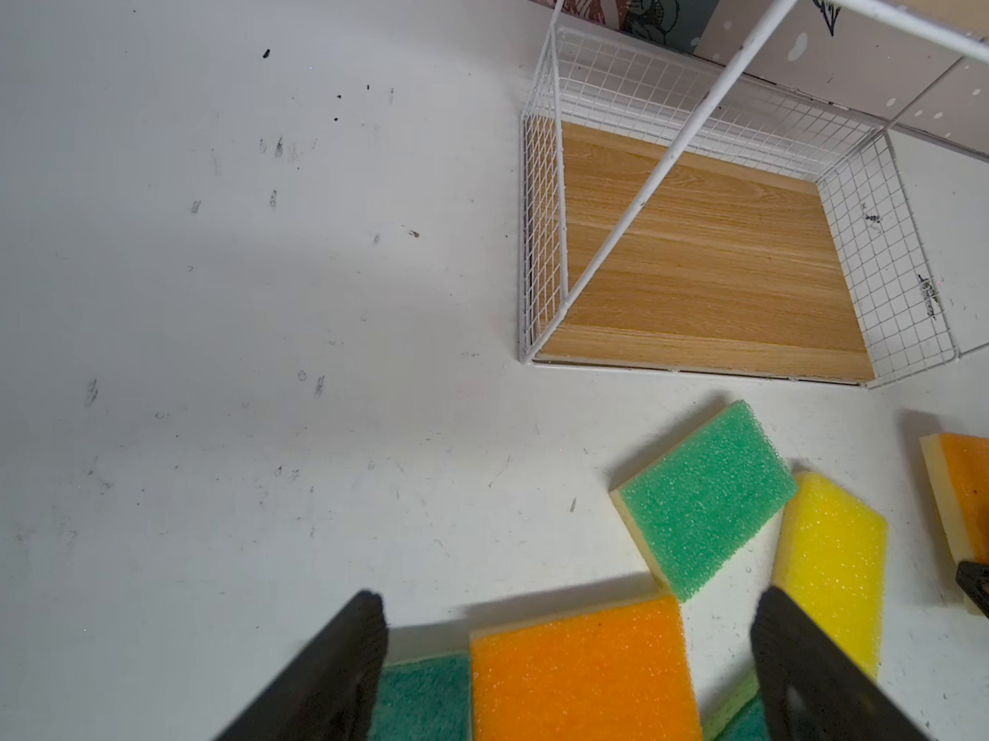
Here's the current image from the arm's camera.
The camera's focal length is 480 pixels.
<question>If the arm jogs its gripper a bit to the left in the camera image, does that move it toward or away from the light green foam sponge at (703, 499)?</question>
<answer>Away from</answer>
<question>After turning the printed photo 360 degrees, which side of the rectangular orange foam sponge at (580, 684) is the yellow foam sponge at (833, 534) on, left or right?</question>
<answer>Right</answer>
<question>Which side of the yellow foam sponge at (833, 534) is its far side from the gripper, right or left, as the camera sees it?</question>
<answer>Right</answer>
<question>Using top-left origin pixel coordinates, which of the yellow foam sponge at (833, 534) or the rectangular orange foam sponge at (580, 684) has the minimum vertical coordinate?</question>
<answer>The yellow foam sponge</answer>
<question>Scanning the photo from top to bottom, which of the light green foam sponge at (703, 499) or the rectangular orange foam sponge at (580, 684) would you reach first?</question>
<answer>The light green foam sponge</answer>
